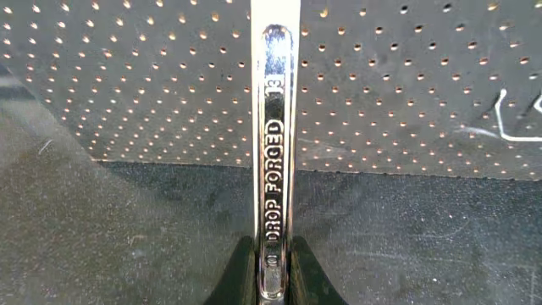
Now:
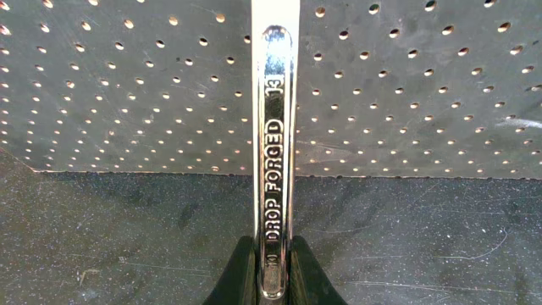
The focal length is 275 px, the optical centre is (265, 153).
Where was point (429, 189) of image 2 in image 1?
[410, 183]
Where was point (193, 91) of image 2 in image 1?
[229, 98]
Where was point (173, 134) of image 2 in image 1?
[209, 131]
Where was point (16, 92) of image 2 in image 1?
[100, 96]
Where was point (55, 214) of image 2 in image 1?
[109, 193]
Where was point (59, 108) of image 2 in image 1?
[128, 108]
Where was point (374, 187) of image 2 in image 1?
[365, 181]
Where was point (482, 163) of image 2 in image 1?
[450, 163]
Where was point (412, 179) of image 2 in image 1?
[396, 175]
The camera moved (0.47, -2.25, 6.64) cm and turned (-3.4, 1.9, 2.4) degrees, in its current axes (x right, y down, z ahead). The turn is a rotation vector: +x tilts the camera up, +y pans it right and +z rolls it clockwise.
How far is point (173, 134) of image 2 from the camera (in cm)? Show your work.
In image 1: (209, 131)
Lens distortion: small
Without the rotation = (209, 131) rotated by (3.4, -1.9, -2.4) degrees = (198, 117)
Shift in x = 198 − 173 = 25 px
Pixels from centre = 198 − 265 = -67 px
Depth = (focal length × move right − pixels from centre × move ahead) / shift = (275 × 0.47 − (-67) × 6.64) / 25 = (129.25 − (-444.88)) / 25 = 574.13 / 25 = 23.0 cm
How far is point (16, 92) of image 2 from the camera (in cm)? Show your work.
In image 1: (100, 96)
Lens distortion: small
Without the rotation = (100, 96) rotated by (3.4, -1.9, -2.4) degrees = (82, 85)
Shift in x = 82 − 16 = 66 px
Pixels from centre = 82 − 265 = -183 px
Depth = (focal length × move right − pixels from centre × move ahead) / shift = (275 × 0.47 − (-183) × 6.64) / 66 = (129.25 − (-1215.12)) / 66 = 1344.37 / 66 = 20.4 cm
